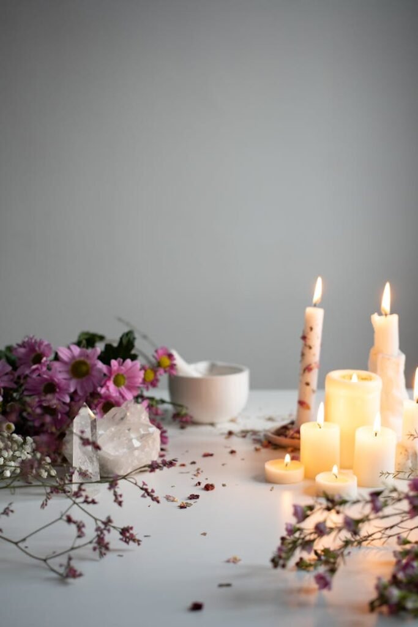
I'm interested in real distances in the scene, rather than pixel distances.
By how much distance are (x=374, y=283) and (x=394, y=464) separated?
2069 mm

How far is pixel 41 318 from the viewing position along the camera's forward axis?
3057 mm

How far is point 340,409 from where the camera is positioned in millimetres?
1150

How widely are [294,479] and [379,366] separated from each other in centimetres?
25

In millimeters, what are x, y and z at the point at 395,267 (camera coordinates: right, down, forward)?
(769, -190, 3094)

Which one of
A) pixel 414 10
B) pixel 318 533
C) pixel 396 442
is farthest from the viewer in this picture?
pixel 414 10

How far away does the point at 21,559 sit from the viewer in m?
0.81

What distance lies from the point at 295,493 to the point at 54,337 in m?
2.17

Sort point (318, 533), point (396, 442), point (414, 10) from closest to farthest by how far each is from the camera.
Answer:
point (318, 533) < point (396, 442) < point (414, 10)

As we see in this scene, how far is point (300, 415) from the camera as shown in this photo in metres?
1.26

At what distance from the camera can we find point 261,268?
3.08 meters

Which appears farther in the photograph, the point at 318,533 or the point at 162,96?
the point at 162,96

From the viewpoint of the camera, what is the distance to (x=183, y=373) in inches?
56.2

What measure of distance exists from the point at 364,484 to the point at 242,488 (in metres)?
0.17

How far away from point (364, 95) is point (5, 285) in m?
1.64

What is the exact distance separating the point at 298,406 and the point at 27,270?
2028 millimetres

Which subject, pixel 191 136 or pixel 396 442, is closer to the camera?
pixel 396 442

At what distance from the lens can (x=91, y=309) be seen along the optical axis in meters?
3.06

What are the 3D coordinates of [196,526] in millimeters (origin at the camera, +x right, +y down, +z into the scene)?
(-16, 260, 918)

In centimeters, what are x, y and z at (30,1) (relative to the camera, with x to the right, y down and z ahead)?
(-70, -122, 294)

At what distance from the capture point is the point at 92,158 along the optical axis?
3.03 m

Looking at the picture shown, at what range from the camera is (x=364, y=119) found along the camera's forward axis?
9.99ft
